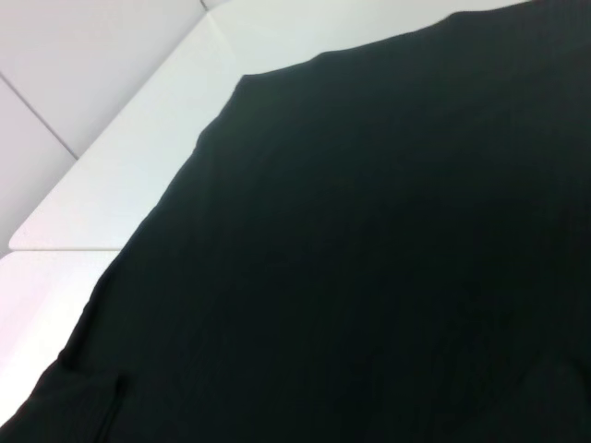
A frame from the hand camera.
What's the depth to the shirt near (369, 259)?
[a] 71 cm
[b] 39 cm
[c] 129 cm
b

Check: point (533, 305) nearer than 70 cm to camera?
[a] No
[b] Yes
b

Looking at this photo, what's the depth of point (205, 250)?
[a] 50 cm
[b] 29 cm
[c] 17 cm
a

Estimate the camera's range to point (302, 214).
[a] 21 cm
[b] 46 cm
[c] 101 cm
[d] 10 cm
b

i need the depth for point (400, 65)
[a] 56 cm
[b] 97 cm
a

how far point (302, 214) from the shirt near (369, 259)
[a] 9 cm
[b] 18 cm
a

